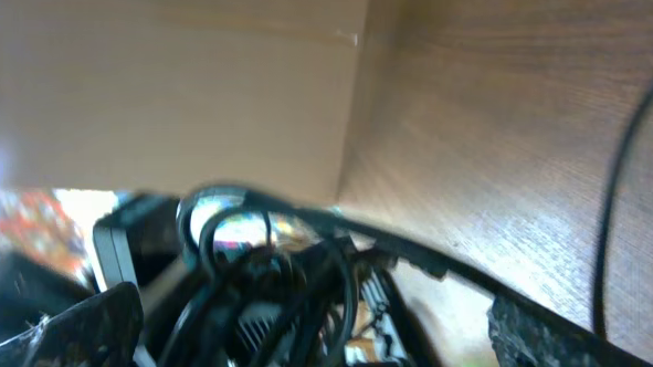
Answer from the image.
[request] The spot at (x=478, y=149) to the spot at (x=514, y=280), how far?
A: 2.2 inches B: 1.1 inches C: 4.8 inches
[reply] C
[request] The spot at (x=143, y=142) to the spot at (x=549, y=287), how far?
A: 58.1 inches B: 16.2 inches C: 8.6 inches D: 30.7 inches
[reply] D
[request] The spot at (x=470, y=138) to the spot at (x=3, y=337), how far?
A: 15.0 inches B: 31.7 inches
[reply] A
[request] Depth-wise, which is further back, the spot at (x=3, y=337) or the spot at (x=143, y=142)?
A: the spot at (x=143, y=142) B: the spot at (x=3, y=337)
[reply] A
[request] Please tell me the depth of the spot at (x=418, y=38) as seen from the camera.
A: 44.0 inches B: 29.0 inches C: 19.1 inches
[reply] C
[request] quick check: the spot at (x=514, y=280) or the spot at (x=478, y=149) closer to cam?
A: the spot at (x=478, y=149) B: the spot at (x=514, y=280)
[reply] B
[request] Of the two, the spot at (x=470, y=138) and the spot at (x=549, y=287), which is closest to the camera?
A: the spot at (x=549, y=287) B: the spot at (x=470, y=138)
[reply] A
